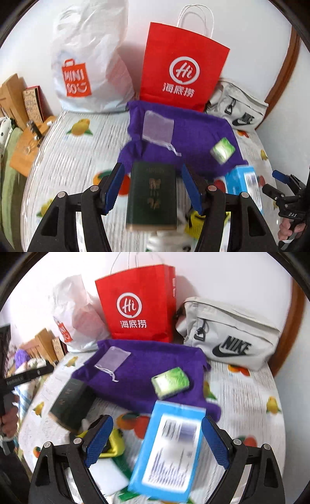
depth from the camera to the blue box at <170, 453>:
15 cm
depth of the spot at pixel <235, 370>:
31 cm
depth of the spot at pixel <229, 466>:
5 cm
